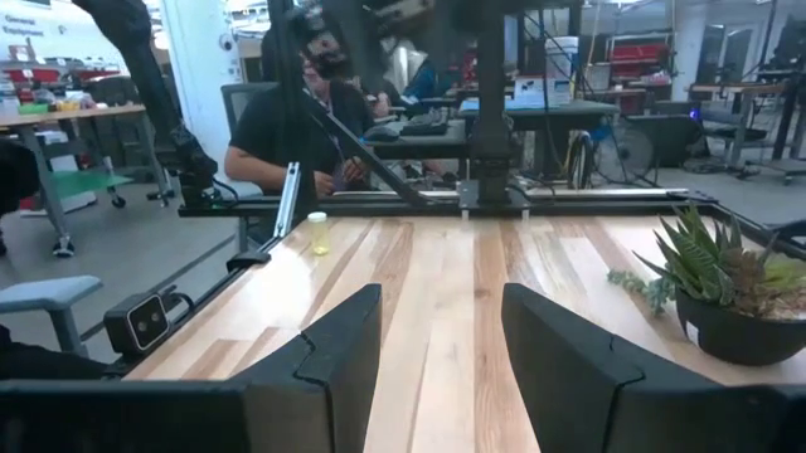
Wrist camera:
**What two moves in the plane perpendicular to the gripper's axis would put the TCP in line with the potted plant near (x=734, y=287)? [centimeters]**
right 25.6 cm; down 10.3 cm

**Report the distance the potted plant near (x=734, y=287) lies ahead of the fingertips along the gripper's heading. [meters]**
~0.195 m

